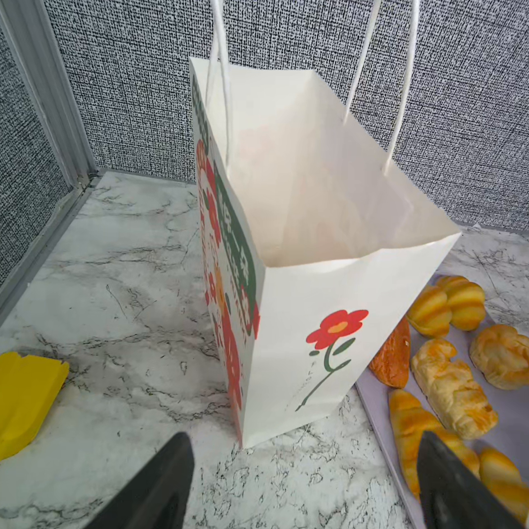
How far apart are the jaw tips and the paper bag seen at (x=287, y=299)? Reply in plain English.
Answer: Straight-line range from the fingertips to the paper bag seen at (x=287, y=299): 6.0 centimeters.
